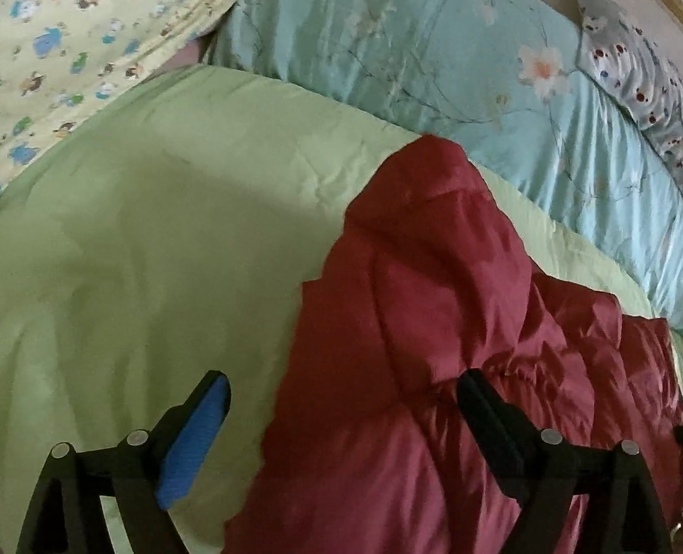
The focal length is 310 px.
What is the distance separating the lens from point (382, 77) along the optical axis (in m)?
0.523

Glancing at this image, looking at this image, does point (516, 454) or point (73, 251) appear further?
point (73, 251)

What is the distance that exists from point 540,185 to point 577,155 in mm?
119

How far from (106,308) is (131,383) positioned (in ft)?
0.229

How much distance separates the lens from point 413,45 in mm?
479

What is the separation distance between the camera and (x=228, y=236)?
12.44 inches

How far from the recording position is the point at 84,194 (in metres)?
0.269

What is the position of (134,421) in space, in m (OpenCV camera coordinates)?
(-0.152, 0.107, 0.179)

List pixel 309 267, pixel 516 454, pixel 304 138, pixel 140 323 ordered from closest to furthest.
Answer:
1. pixel 516 454
2. pixel 140 323
3. pixel 309 267
4. pixel 304 138

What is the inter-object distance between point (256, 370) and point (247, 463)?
0.253 feet

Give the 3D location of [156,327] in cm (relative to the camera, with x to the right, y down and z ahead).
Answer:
(-15.3, 4.1, 22.7)

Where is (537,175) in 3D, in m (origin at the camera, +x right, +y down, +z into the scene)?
(0.401, -0.209, 0.538)

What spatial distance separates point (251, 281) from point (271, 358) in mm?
80

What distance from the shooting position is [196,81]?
0.447 metres

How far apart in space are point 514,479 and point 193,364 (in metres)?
0.232

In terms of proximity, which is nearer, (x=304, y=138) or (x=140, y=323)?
(x=140, y=323)

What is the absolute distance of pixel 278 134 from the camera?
43.0 centimetres

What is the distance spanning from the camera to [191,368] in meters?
0.223

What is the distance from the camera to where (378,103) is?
21.69 inches

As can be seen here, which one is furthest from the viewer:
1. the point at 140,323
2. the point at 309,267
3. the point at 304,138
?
the point at 304,138

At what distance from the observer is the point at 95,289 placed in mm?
218

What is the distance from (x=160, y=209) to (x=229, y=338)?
174 mm

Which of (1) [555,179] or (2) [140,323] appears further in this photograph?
(1) [555,179]
